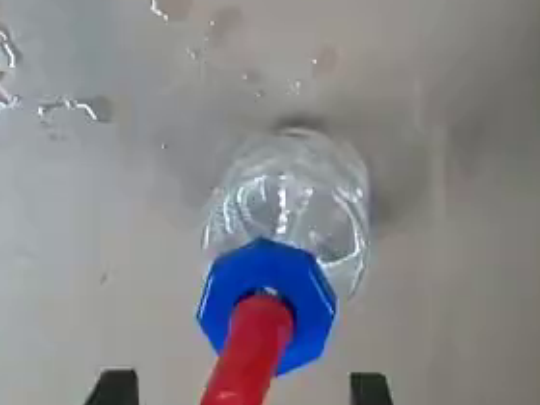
distant one of pixel (122, 288), the dropper bottle at (292, 193)	pixel (122, 288)
more remote of pixel (4, 396) and pixel (218, 37)	pixel (4, 396)
depth to pixel (76, 53) (centimeters)	29
depth at pixel (45, 66) (centimeters)	29
est. distance pixel (122, 288) to the dropper bottle at (292, 193) (centimeters)	12
closest between pixel (168, 91) and pixel (257, 226)	pixel (257, 226)
point-to-point distance pixel (257, 226)–pixel (76, 53) (centimeters)	13
